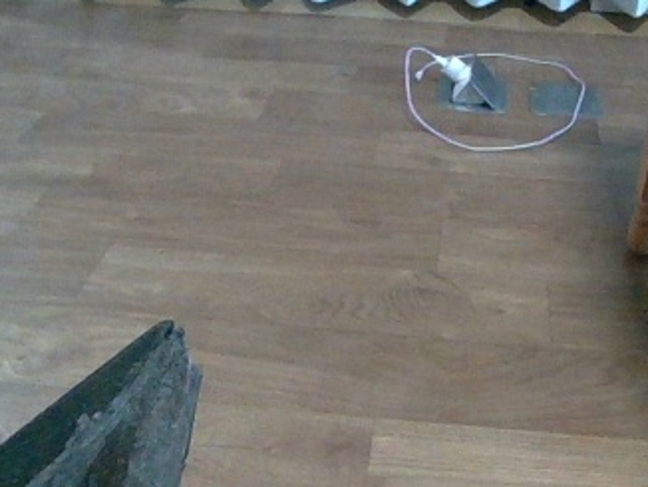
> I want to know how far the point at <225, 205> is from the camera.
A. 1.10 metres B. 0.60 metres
A
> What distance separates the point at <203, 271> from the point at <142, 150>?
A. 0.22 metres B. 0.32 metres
B
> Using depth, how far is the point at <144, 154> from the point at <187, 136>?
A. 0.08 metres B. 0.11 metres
A
